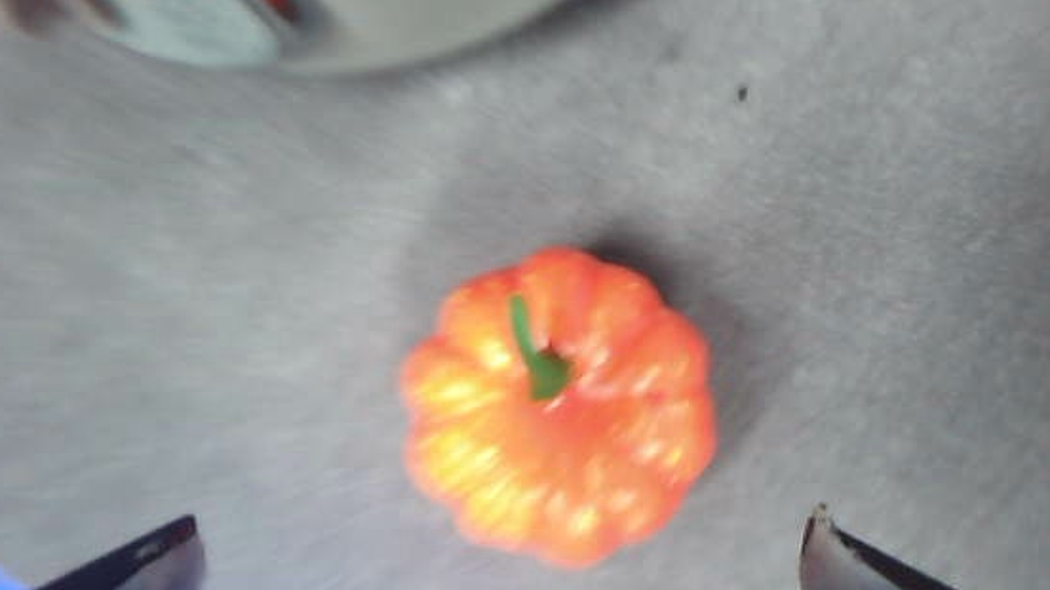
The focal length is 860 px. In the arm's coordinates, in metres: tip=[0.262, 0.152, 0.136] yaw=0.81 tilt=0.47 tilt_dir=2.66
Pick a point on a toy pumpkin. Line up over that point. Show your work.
Toy pumpkin: pixel (558, 406)
Spot straight below the gripper: (547, 504)
Offset right in the image ≈ 0.002 m
Offset up in the image ≈ 0.025 m
Image right, in the arm's axes = (cos(yaw), sin(yaw)) = (cos(0.81), sin(0.81)) = (0.689, 0.724)
Image up, in the arm's axes = (-sin(yaw), cos(yaw)) = (-0.724, 0.689)
Move = offset right · image right + offset up · image up = 0.002 · (0.689, 0.724) + 0.025 · (-0.724, 0.689) = (-0.017, 0.019) m
New position = tip + move = (0.262, 0.152) + (-0.017, 0.019) = (0.245, 0.171) m
Distance to move = √((-0.017)² + 0.019²) = 0.025 m
Lined up to begin with (within 0.02 m)? 0.025 ≥ 0.02, so no
